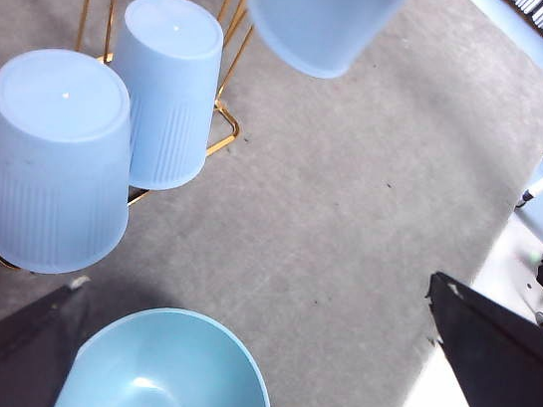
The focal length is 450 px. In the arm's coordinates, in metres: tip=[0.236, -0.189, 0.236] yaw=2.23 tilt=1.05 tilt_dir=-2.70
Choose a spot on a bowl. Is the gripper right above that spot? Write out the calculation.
Bowl: at (163, 369)
Spot straight below the gripper: below the picture
Offset right in the picture: about 0.006 m
Offset up in the picture: about 0.029 m
Picture right, in the arm's axes = (cos(yaw), sin(yaw)) = (cos(2.23), sin(2.23)) = (-0.612, 0.790)
Picture up, in the arm's axes = (-sin(yaw), cos(yaw)) = (-0.790, -0.612)
Move = offset right * picture right + offset up * picture up = 0.006 * (-0.612, 0.790) + 0.029 * (-0.790, -0.612) = (-0.027, -0.013) m
New position = tip + move = (0.236, -0.189) + (-0.027, -0.013) = (0.209, -0.202) m
Distance to move = sqrt((-0.027)^2 + (-0.013)^2) = 0.030 m
Lined up (within 0.02 m)? 0.030 >= 0.02, so no
